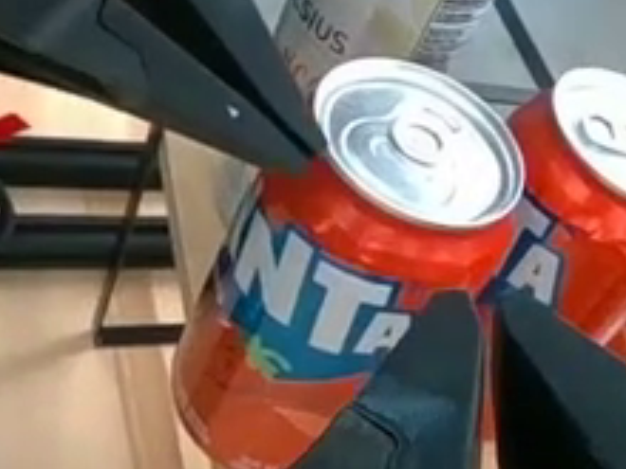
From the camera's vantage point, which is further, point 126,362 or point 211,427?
point 126,362

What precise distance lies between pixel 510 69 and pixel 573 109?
2.072 meters

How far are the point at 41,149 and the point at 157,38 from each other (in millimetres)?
349

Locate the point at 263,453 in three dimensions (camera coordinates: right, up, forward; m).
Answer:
(-0.013, -0.061, 0.266)

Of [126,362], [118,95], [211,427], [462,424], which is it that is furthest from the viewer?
[126,362]

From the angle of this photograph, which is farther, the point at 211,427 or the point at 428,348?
the point at 211,427

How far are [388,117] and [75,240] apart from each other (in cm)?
29.2

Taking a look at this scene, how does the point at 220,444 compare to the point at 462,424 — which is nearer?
the point at 462,424

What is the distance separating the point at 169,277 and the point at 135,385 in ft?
0.217

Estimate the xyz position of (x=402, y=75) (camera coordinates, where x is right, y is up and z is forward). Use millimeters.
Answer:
(23, 40, 228)

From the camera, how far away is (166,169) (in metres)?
0.358

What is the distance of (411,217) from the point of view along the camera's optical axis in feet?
0.653

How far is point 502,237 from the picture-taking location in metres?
0.213

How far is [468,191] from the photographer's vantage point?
210mm

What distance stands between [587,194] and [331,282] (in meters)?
0.074

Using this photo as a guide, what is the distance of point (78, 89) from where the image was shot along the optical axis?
185 millimetres

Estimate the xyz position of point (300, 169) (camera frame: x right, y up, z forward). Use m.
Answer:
(-0.002, 0.013, 0.189)

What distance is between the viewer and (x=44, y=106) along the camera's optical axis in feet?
1.775

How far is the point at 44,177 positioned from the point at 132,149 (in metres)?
0.050

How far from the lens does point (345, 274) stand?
20.8cm

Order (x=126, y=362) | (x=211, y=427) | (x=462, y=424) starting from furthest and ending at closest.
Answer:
(x=126, y=362), (x=211, y=427), (x=462, y=424)

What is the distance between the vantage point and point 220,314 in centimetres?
24.6

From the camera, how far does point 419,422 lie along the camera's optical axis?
7.3cm
